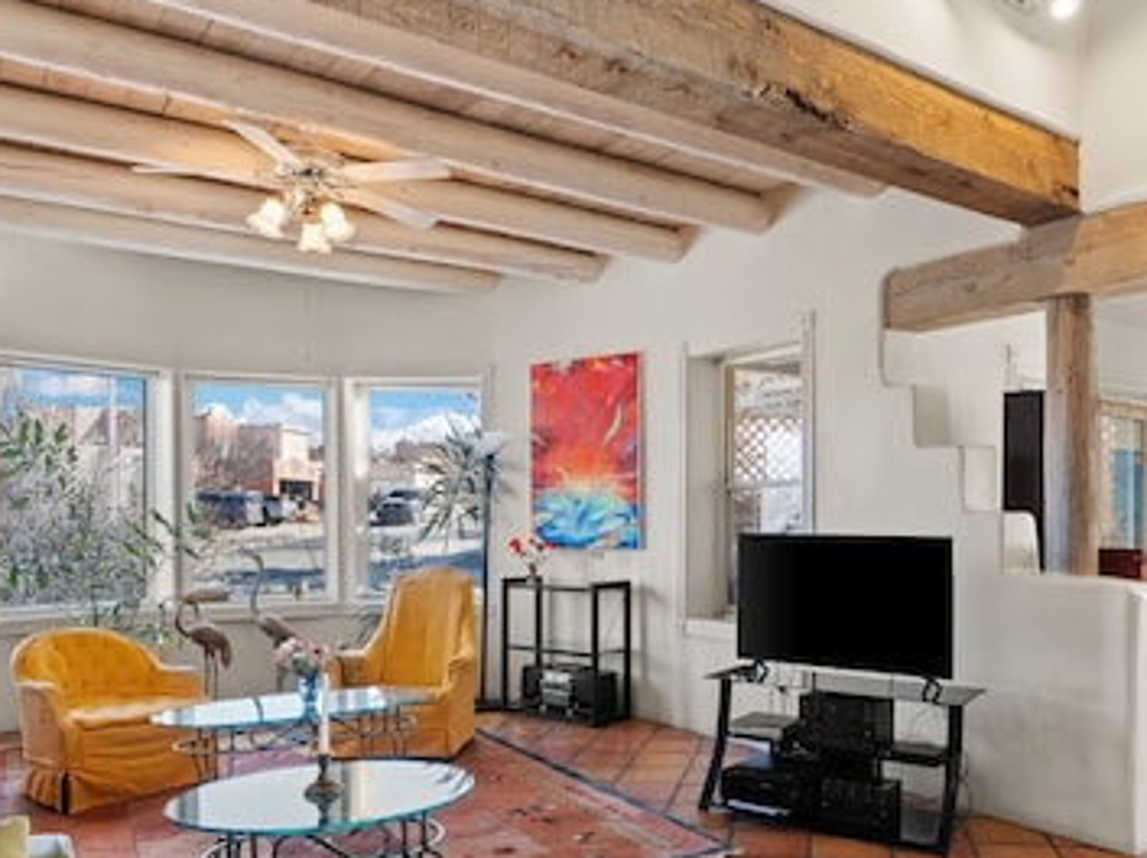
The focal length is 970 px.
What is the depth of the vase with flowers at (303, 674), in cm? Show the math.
Opposite edges: (279, 641), (321, 715)
True size ≈ 29.1 cm
Apparent size = √((321 − 279)² + (715 − 641)²) = 85 px
Depth = focal length × true size ÷ apparent size = 970 × 29.1 ÷ 85 = 332.1 cm
